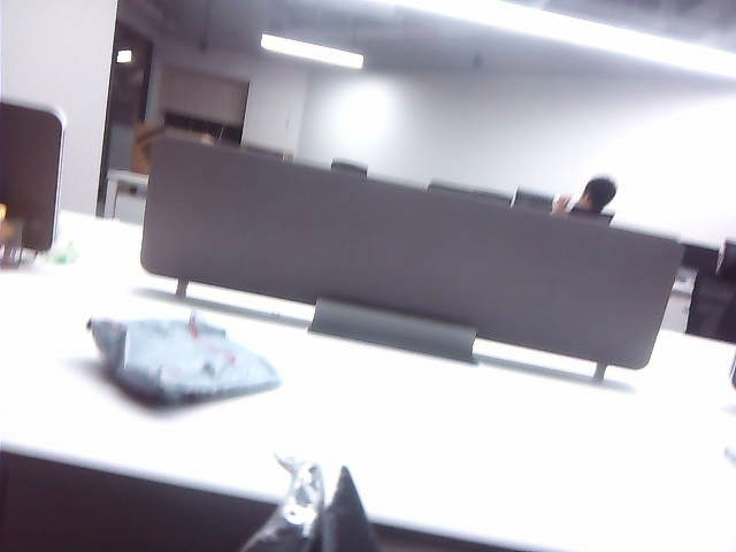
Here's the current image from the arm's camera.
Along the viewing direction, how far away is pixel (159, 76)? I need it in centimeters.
758.5 cm.

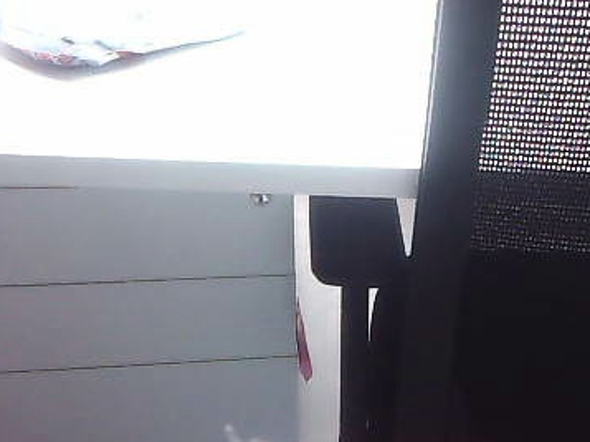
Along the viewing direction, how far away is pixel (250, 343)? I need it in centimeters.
104.9 cm.

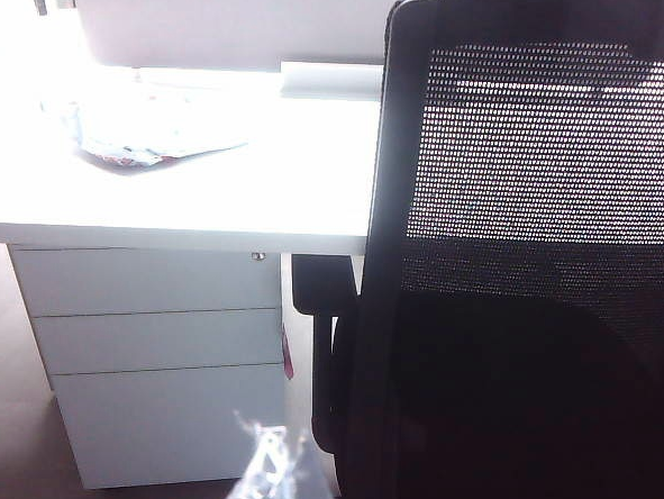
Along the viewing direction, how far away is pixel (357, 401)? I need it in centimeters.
57.8 cm.

